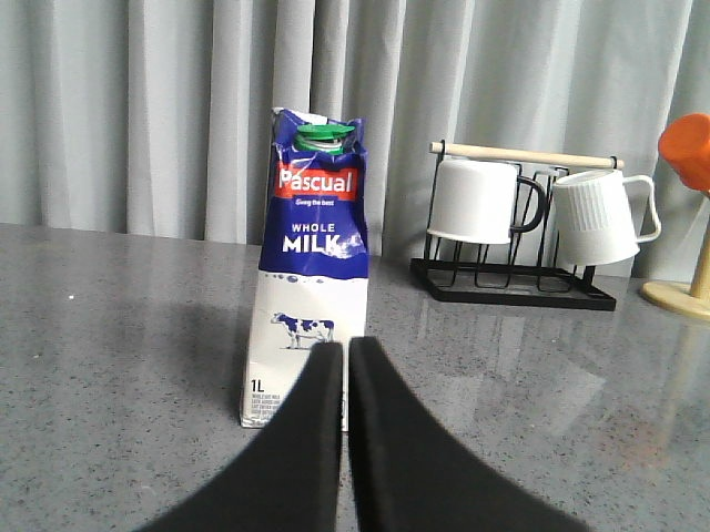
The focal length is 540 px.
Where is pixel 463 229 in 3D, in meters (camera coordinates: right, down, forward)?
(0.119, -0.013, 0.603)

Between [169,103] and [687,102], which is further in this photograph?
[687,102]

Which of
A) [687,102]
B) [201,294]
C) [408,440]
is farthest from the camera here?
[687,102]

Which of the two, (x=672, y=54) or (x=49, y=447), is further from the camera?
(x=672, y=54)

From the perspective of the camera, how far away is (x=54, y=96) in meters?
0.703

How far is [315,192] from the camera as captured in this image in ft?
1.042

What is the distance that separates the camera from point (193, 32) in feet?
2.365

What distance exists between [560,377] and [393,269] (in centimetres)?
30.8

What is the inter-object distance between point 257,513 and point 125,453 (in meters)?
0.293

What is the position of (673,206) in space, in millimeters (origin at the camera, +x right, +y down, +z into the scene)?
(481, -52, 829)

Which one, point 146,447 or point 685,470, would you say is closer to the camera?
point 146,447

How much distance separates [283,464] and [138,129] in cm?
72.7

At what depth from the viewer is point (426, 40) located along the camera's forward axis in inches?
29.70

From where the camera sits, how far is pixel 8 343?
427 millimetres

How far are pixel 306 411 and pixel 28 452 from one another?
29.6cm

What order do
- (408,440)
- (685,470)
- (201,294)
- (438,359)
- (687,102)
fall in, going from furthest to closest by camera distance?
(687,102) > (201,294) > (438,359) > (685,470) > (408,440)

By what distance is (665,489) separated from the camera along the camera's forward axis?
337mm

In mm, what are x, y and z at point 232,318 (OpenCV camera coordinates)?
(-117, 73, 517)

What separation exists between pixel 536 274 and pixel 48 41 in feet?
2.341

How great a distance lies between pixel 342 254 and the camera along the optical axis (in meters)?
0.325

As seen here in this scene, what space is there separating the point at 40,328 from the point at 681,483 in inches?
19.19

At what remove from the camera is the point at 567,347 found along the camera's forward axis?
21.43 inches

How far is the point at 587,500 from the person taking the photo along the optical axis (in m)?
0.319
